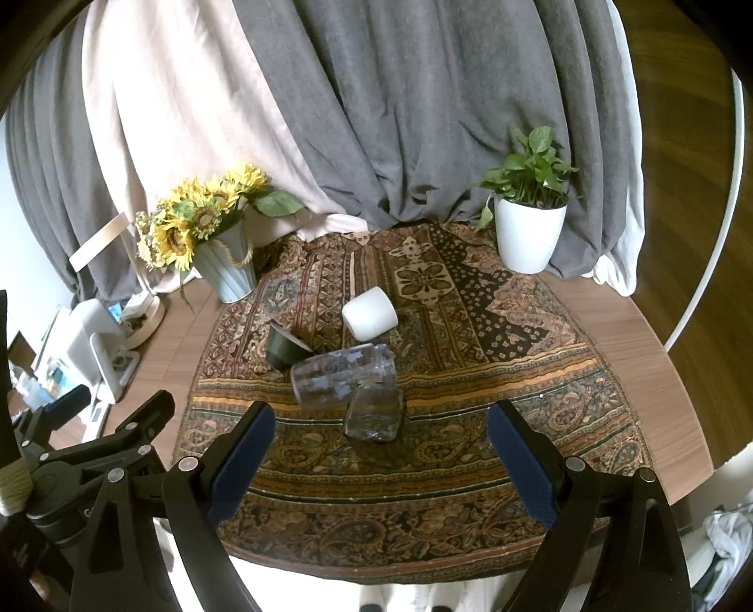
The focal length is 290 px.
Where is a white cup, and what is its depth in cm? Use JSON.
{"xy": [370, 319], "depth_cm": 41.3}
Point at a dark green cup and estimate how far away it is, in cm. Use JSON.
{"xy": [284, 350], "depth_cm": 39.2}
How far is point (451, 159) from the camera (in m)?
0.454
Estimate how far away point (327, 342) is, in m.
0.455
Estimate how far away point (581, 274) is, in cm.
47.7
